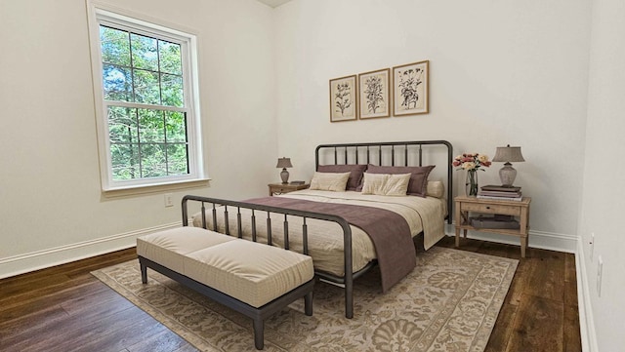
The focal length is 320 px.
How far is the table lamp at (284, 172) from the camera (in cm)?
469.9
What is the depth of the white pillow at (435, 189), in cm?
350.4
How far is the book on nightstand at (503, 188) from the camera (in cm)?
308.9
